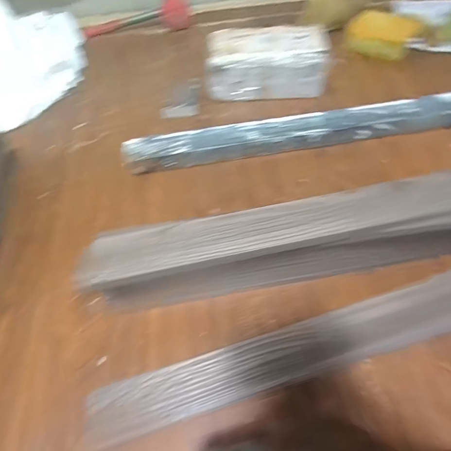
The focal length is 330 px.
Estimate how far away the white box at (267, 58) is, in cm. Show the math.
Edges: (205, 65), (330, 60)
Actual span: about 25.7 cm
Span in pixels = sqrt((330 - 205)^2 + (65 - 60)^2) = 125 px
Depth = focal length * actual span / span in pixels = 330 * 25.7 / 125 = 67.8 cm
